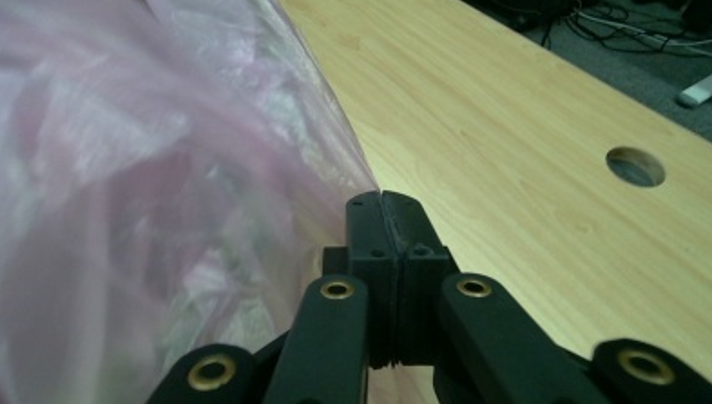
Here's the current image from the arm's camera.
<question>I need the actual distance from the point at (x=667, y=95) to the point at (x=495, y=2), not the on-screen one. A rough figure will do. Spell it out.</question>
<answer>Seven hundred twenty millimetres.</answer>
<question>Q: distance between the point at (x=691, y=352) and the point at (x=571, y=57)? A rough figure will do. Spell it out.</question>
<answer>One thousand five hundred ninety-nine millimetres.</answer>
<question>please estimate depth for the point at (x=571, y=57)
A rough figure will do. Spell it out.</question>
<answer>One thousand five hundred sixty-seven millimetres.</answer>
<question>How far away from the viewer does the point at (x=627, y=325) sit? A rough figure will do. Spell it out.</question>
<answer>Two hundred seventy-five millimetres.</answer>
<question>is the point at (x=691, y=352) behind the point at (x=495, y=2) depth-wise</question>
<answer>Nope.</answer>
